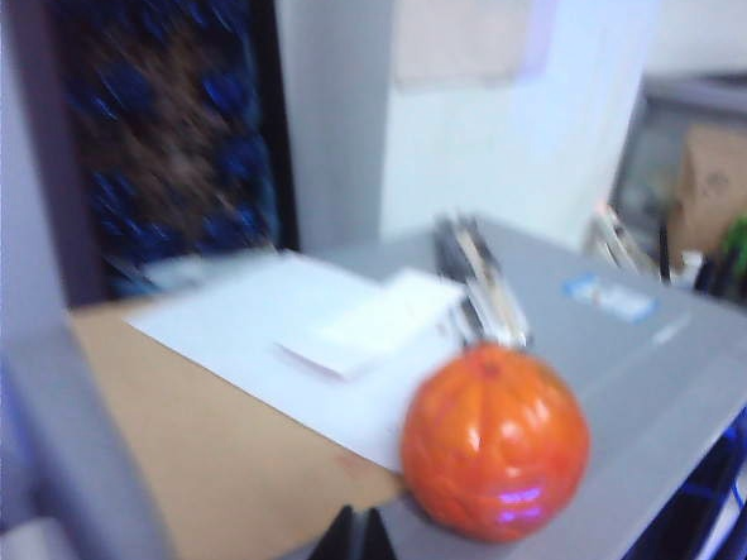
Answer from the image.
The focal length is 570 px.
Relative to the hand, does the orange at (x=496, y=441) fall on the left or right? right
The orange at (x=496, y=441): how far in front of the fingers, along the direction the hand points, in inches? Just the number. 3.4
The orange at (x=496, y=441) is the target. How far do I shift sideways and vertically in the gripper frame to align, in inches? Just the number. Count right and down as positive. 1.5, 2.7
